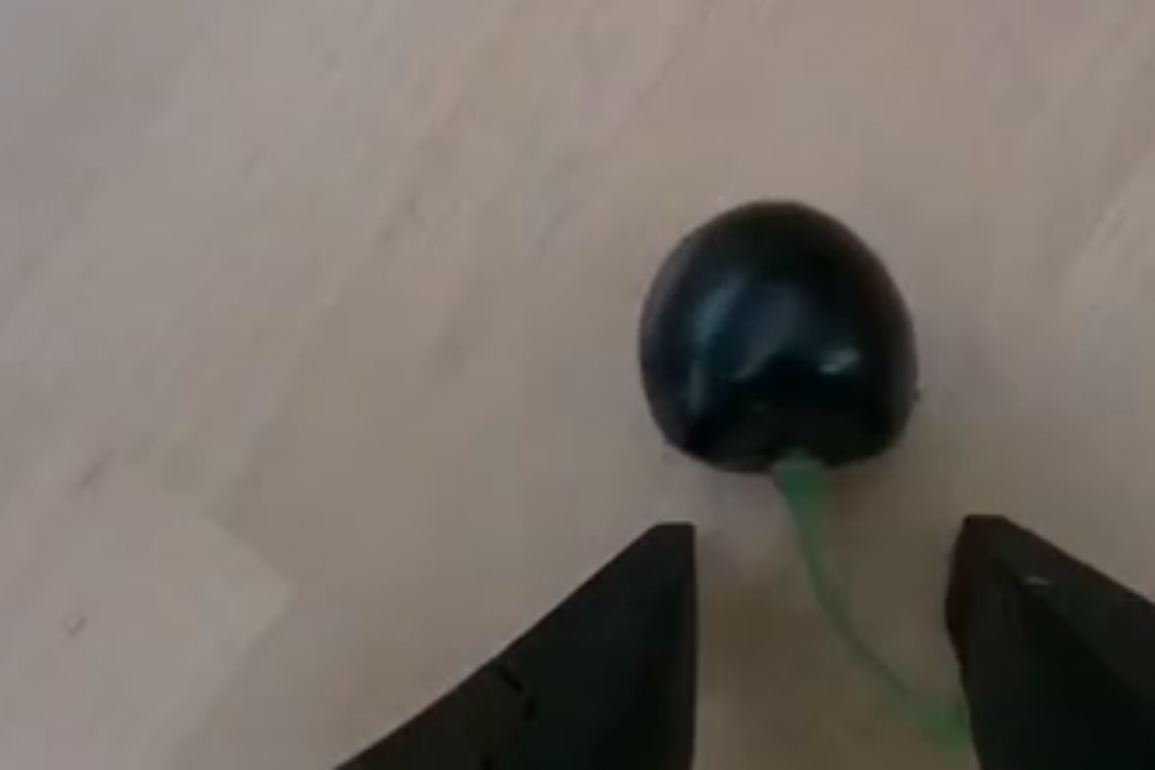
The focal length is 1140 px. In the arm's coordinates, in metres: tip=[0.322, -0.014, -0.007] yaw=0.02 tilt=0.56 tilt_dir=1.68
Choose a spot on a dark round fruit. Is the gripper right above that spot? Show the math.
Dark round fruit: pixel (775, 330)
Where the gripper would land: (804, 583)
Error right in the image ≈ -0.003 m
Error up in the image ≈ 0.020 m
Image right, in the arm's axes = (cos(yaw), sin(yaw)) = (cos(0.02), sin(0.02)) = (1.000, 0.020)
Image up, in the arm's axes = (-sin(yaw), cos(yaw)) = (-0.020, 1.000)
Move = error right × image right + error up × image up = -0.003 × (1.000, 0.020) + 0.020 × (-0.020, 1.000) = (-0.003, 0.020) m
Goal = tip + move = (0.322, -0.014) + (-0.003, 0.020) = (0.319, 0.006) m
Length of the move = √((-0.003)² + 0.020²) = 0.02022 m
Lined up (within 0.02 m)? 0.02022 ≥ 0.02, so no
